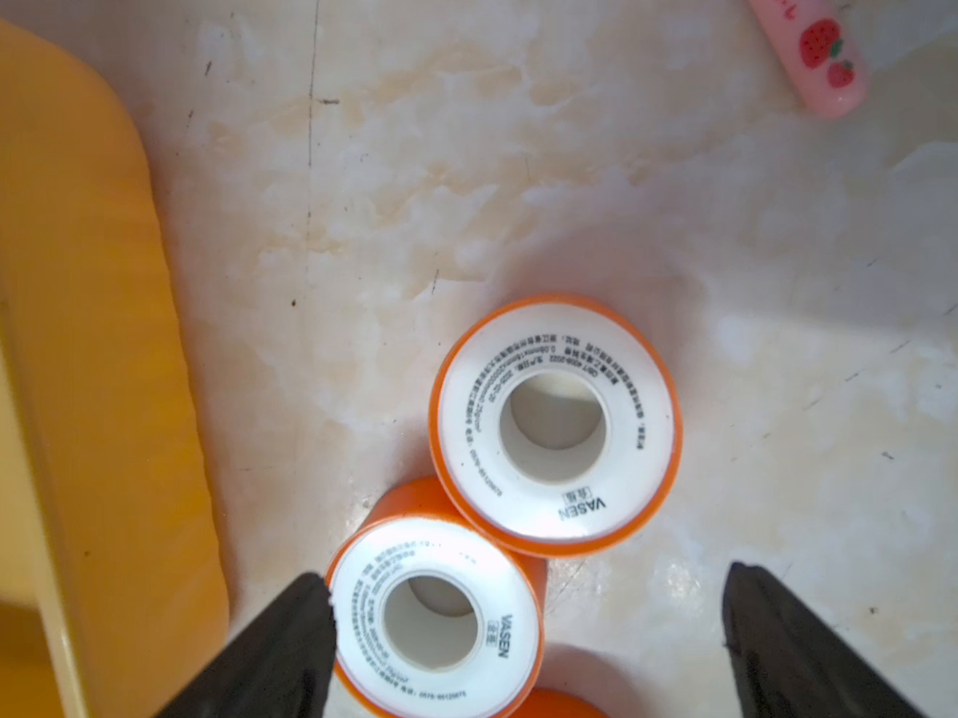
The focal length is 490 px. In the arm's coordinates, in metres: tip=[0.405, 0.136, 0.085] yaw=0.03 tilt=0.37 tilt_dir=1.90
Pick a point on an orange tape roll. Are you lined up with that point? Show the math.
Orange tape roll: pixel (437, 599)
Going straight down, the gripper lands at: (553, 484)
Error right in the image ≈ -0.043 m
Error up in the image ≈ -0.052 m
Image right, in the arm's axes = (cos(yaw), sin(yaw)) = (cos(0.03), sin(0.03)) = (1.000, 0.030)
Image up, in the arm's axes = (-sin(yaw), cos(yaw)) = (-0.030, 1.000)
Move = error right × image right + error up × image up = -0.043 × (1.000, 0.030) + (-0.052) × (-0.030, 1.000) = (-0.041, -0.053) m
Target = tip + move = (0.405, 0.136) + (-0.041, -0.053) = (0.364, 0.083) m
Distance to move = √((-0.041)² + (-0.053)²) = 0.067 m
Lined up (within 0.02 m)? 0.067 ≥ 0.02, so no
